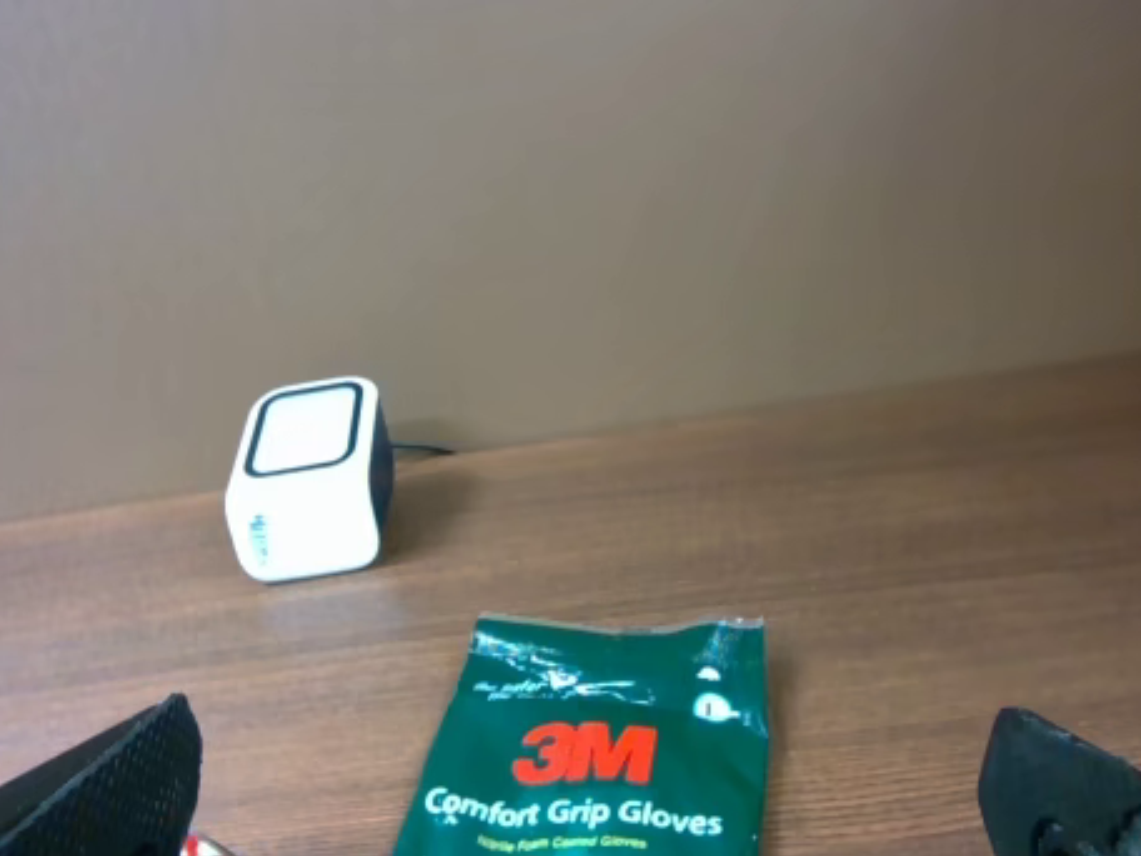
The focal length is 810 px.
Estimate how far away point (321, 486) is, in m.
0.484
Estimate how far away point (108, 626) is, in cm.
48.7
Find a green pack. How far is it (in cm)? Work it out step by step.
Location: (589, 799)
Edge pixels: (429, 758), (766, 758)
Span in the image = 766 - 429 = 337 px
Actual span ≈ 13.5 cm
Distance from the camera = focal length × actual span / span in the image = 810 × 13.5 / 337 = 32.4 cm
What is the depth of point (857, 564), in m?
0.433
